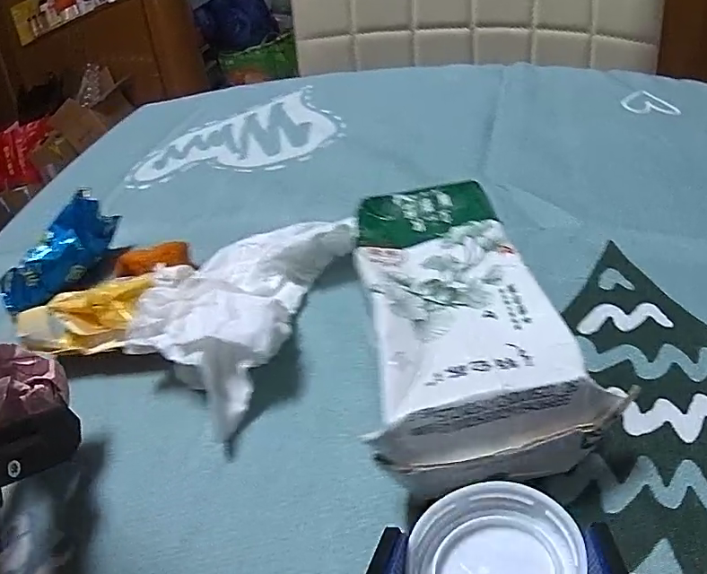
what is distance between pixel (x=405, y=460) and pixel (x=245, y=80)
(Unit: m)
About 2.622 metres.
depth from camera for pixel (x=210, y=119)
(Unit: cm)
About 44.9 centimetres.
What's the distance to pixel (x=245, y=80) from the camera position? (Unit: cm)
About 247.1 centimetres.
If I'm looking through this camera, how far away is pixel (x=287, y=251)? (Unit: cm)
About 21.8 centimetres.
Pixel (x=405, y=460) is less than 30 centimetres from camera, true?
Yes.
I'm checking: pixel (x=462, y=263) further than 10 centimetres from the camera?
Yes.
